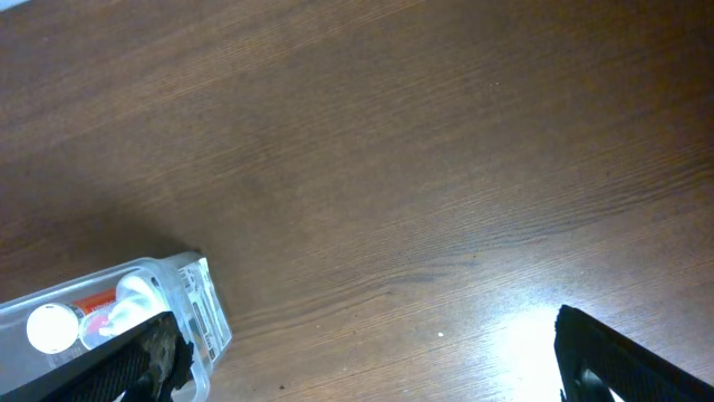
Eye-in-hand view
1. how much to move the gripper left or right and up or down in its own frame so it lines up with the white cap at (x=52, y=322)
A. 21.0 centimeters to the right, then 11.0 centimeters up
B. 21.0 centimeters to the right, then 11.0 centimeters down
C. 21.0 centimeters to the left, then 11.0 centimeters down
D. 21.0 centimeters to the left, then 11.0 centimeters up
C
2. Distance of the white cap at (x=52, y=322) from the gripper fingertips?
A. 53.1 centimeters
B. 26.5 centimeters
B
